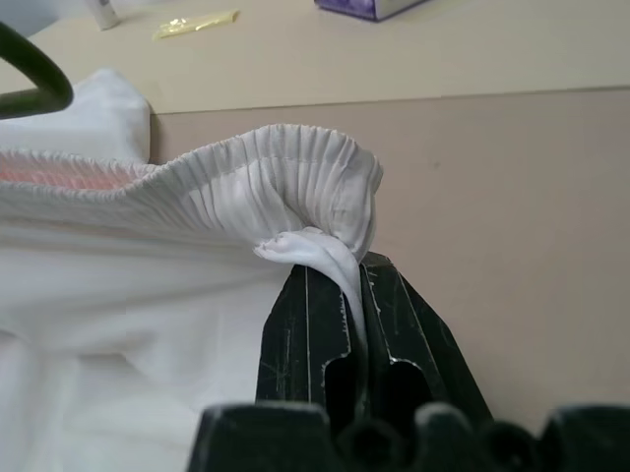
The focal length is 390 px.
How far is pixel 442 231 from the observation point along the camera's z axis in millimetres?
203

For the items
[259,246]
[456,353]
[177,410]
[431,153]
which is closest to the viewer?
[456,353]

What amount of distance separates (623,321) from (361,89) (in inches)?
9.80

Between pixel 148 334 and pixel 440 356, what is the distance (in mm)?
111

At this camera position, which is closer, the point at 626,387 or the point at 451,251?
the point at 626,387

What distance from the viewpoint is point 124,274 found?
12.1 cm

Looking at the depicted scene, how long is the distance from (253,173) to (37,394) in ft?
0.48

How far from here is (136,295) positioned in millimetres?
127

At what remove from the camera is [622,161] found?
0.690 ft

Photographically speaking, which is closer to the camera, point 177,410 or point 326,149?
point 326,149

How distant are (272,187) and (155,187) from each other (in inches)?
1.04

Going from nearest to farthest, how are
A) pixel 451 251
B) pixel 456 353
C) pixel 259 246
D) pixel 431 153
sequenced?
pixel 456 353 < pixel 259 246 < pixel 451 251 < pixel 431 153

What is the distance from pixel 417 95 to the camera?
302 mm

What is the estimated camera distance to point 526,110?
26.0 centimetres

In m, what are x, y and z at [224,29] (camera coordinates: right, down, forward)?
(-0.117, -0.287, 0.534)

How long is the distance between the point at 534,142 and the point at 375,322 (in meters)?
0.23

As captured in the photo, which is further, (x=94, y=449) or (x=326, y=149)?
(x=94, y=449)

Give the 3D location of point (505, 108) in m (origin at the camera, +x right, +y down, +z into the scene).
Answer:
(0.136, -0.088, 0.267)

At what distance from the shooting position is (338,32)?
0.43m

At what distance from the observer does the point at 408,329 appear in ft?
0.21

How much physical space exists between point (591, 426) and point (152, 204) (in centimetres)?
8.6

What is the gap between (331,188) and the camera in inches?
3.13

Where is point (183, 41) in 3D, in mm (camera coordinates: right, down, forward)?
(-176, -271, 537)
